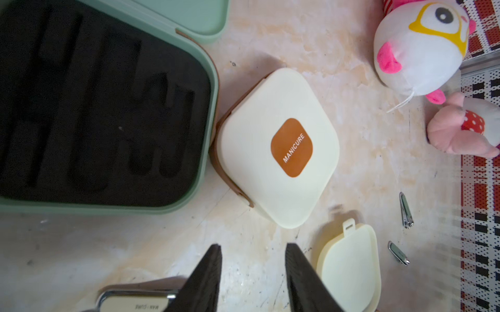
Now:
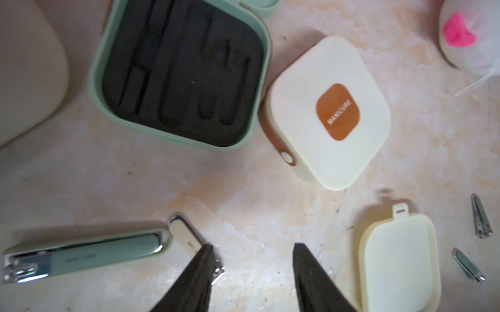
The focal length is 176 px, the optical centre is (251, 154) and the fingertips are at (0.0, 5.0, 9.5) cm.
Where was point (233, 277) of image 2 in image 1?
out of view
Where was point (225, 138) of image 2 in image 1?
[170, 193]
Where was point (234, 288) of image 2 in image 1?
out of view
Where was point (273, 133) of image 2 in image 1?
[227, 178]
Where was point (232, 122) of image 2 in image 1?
[177, 173]
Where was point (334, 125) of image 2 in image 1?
[289, 163]
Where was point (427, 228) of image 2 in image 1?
[370, 236]
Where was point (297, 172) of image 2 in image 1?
[256, 210]
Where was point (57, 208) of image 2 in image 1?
out of view
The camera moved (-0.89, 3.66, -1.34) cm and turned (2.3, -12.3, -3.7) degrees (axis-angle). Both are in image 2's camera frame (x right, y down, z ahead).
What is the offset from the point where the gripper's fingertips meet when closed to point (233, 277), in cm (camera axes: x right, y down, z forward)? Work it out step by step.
Match in image 1: out of view, so can't triangulate
Estimated depth ≈ 14.1 cm
Right of the camera ≈ -1.5 cm
Down from the camera ≈ 9.3 cm
From the fingertips = (right, down, depth) − fingertips = (-1.5, 9.3, 14.1) − (0.0, 5.0, 9.5) = (-1.5, 4.3, 4.6) cm
Between the fingers? no
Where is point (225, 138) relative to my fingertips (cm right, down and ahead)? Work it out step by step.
Match in image 1: (170, 193)
Lens distortion: small
Without the rotation = (170, 193) rotated by (-2.3, 12.3, 3.7) degrees = (209, 194)
Parallax in y = 194 − 138 = 56 px
Pixels from centre = 194 − 154 = 40 px
Depth = (focal length × move down − pixels from centre × move ahead) / parallax = (176 × 3.66 − 40 × (-1.34)) / 56 = (644.16 − (-53.6)) / 56 = 697.76 / 56 = 12.5 cm
Right of the camera = (x − centre x) × depth / focal length = (225 − 251) × 12.5 / 176 = -1.8 cm
Down from the camera = (y − centre y) × depth / focal length = (138 − 154) × 12.5 / 176 = -1.1 cm
From the fingertips = (right, down, depth) − fingertips = (-1.8, -1.1, 12.5) − (0.0, 5.0, 9.5) = (-1.8, -6.1, 3.0) cm
Between the fingers? no
